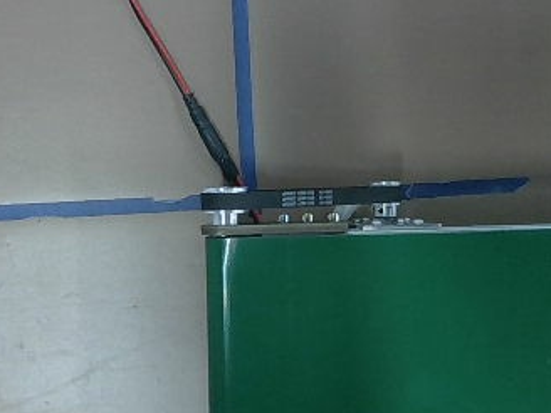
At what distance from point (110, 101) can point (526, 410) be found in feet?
1.022

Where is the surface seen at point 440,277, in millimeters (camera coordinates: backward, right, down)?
(-444, 94, 41)

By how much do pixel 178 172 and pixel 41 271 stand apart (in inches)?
4.22

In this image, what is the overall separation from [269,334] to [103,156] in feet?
0.519

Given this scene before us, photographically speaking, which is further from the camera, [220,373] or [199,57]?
[199,57]

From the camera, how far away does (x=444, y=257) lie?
444mm

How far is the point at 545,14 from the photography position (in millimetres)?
521

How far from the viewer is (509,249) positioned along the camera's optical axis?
449 millimetres

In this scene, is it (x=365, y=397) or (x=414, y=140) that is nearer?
(x=365, y=397)

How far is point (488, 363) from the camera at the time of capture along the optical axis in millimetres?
449

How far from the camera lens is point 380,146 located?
0.512 meters

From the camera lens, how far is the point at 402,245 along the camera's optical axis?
44.0 cm

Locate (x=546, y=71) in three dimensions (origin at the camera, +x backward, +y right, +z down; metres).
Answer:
(-0.523, 0.180, -0.090)

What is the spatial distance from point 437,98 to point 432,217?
0.078 meters

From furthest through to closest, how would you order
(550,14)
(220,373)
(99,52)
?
(550,14), (99,52), (220,373)

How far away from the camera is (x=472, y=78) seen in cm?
51.7

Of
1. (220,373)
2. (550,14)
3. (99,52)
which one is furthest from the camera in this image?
(550,14)

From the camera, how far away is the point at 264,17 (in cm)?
49.8

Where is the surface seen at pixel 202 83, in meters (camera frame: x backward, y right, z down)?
(-0.495, -0.047, -0.079)

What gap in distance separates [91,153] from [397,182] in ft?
0.628

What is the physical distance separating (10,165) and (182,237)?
116mm

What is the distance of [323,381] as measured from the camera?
1.432ft

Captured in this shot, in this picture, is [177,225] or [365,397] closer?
[365,397]
